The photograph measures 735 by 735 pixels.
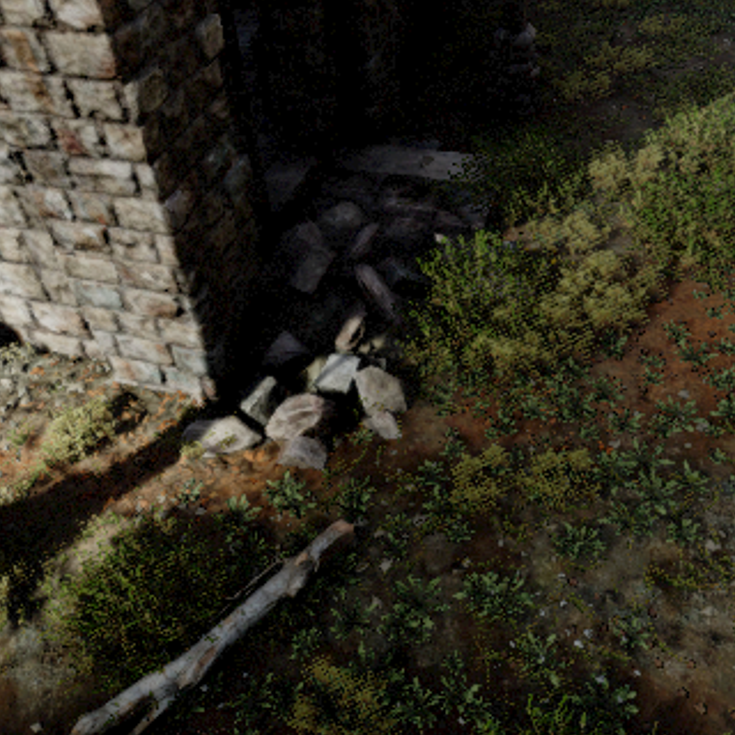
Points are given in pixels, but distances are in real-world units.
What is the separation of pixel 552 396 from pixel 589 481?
0.90 meters

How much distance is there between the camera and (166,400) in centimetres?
750

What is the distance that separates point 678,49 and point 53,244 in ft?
35.6

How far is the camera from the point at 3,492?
6846 mm

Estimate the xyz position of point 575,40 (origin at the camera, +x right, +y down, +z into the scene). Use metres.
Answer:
(3.90, -6.16, 13.05)

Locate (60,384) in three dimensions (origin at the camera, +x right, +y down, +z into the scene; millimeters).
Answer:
(-3181, 132, 7868)

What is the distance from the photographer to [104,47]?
15.9 ft

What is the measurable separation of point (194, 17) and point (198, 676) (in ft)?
16.3

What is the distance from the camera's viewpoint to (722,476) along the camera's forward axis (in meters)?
6.14

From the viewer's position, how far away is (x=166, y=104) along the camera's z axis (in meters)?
5.52

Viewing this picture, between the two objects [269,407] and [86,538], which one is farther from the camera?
[269,407]

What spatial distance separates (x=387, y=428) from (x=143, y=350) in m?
2.49

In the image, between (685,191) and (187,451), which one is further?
(685,191)

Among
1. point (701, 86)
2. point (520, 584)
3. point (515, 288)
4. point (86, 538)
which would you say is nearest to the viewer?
point (520, 584)

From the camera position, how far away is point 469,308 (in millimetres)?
7490

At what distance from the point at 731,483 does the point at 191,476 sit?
4661mm

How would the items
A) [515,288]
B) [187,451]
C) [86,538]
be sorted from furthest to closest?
1. [515,288]
2. [187,451]
3. [86,538]

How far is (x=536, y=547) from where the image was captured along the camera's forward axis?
5948mm

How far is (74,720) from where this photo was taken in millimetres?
5544

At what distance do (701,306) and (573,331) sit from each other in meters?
1.42

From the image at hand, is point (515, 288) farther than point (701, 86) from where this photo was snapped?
No

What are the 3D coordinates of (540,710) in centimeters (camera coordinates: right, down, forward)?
(117, 225, 510)

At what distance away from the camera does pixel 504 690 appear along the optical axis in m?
5.29
